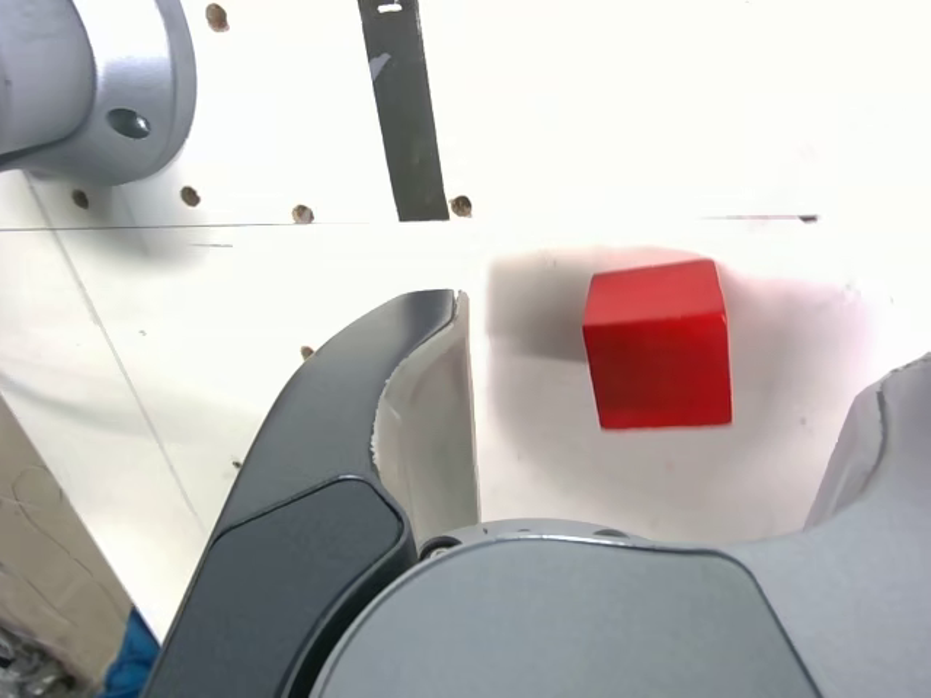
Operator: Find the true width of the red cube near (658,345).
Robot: 4.0 cm
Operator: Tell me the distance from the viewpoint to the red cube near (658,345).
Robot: 16.7 cm
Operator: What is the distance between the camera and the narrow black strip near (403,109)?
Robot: 19.0 cm
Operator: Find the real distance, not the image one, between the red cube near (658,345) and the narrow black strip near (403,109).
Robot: 11.3 cm
